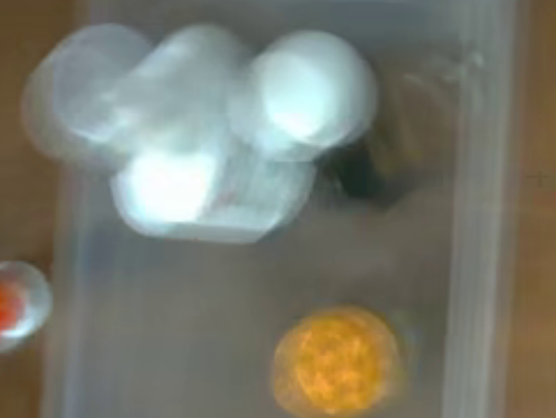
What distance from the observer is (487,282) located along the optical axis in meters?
0.306

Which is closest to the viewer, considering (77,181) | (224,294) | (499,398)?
(499,398)

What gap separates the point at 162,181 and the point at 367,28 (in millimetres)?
101

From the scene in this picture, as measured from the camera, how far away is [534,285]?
299mm

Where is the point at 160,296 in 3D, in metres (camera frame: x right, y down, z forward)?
(-0.051, 0.040, 0.351)

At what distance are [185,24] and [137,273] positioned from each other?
127 millimetres

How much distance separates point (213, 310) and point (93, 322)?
0.058 m

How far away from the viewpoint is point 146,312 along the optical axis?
0.353 metres

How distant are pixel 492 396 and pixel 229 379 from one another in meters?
0.116

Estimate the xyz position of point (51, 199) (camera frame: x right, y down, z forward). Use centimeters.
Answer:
(-10.2, -0.4, 37.1)

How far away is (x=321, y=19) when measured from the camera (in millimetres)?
277

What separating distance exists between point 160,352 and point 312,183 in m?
0.103

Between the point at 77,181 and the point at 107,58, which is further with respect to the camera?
the point at 77,181

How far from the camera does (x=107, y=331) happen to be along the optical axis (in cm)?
35.8

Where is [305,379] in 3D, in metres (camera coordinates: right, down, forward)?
(0.011, 0.064, 0.281)

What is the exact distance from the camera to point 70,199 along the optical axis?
368 millimetres

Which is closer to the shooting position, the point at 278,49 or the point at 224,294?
the point at 278,49

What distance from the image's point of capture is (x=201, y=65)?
9.31 inches

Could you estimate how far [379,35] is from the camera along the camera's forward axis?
29.1 centimetres

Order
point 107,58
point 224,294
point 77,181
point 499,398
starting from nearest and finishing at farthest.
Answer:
point 107,58, point 499,398, point 224,294, point 77,181

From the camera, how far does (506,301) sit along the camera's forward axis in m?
0.303

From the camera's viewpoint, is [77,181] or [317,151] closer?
[317,151]
